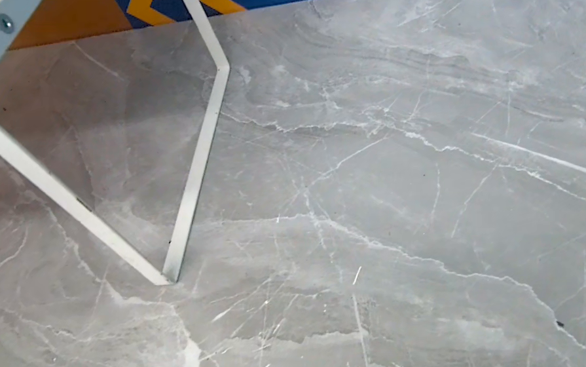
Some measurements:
Query: Pixel (343, 315) nearer to the lens than pixel (146, 83)?
Result: yes
Query: In the actual world, pixel (87, 82) is how far from pixel (253, 330) in centimetres?
Result: About 32 cm apart.
Query: Checking: how far is pixel (499, 223) from my camera right now in centimetres?
Result: Somewhere near 25 cm.
Query: What's farther from the viewpoint: pixel (581, 331) or pixel (253, 330)?
Result: The farther one is pixel (253, 330).
